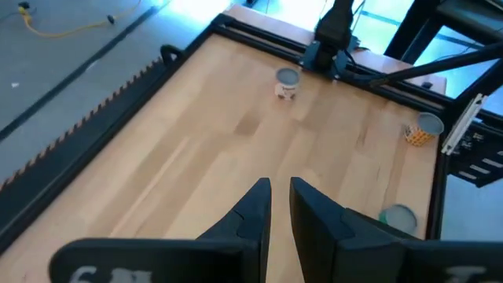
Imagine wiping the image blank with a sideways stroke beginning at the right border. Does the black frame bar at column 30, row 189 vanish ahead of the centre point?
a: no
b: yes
a
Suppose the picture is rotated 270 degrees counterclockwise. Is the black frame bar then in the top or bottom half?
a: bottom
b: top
b
